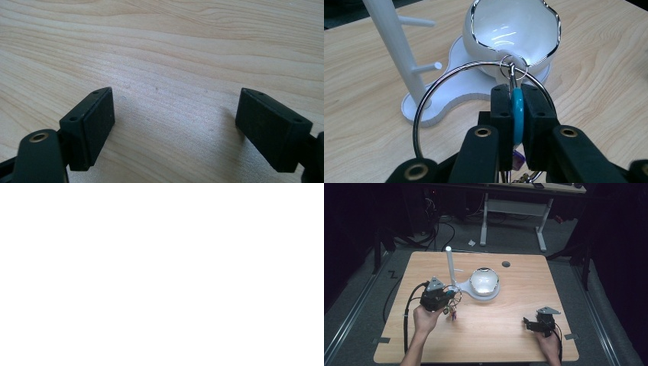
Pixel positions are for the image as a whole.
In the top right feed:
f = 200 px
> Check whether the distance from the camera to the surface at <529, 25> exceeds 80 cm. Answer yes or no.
No.
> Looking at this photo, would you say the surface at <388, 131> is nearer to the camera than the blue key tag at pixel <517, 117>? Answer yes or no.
No.
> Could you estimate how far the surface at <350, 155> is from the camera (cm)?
25
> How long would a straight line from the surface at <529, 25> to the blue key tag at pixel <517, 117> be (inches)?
10
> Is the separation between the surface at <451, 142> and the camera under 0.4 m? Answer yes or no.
Yes.
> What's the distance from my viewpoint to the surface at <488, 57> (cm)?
24
